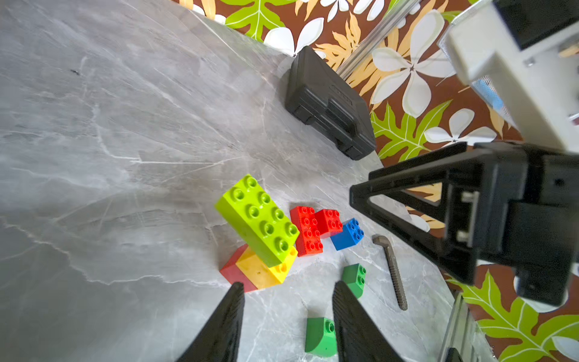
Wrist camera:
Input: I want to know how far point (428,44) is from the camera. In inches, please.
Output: 22.4 inches
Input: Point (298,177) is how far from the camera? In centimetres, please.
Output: 35.3 centimetres
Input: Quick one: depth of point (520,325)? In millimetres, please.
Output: 477 millimetres
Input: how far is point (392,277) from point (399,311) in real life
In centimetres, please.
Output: 5.2 centimetres
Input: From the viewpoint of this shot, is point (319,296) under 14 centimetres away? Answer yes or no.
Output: No
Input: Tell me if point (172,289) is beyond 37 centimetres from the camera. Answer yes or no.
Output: No
